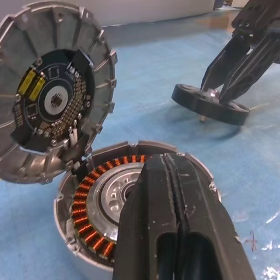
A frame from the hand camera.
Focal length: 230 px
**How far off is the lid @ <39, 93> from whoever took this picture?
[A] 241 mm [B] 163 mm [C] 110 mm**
C

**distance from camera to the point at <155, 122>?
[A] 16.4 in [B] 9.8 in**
B

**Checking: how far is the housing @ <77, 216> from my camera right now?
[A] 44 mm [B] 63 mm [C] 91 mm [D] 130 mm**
D

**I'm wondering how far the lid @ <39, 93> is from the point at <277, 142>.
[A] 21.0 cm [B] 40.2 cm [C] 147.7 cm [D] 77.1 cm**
A

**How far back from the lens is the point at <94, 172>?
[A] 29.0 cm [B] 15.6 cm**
B

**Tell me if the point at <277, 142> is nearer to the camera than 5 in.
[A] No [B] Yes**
A

